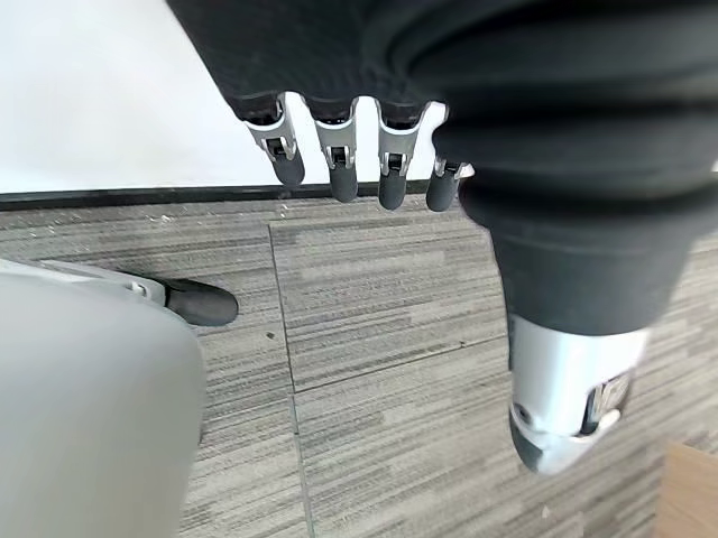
pixel x=504, y=230 camera range (centimetres) = 6.1
depth to pixel x=698, y=417 (centimetres) = 111.1
shallower of pixel x=284, y=146 and pixel x=461, y=267 = pixel x=284, y=146
viewer distance to pixel x=360, y=321 (centimetres) = 65.3
pixel x=84, y=497 farther than pixel x=546, y=61 by (centimetres) = 10.6
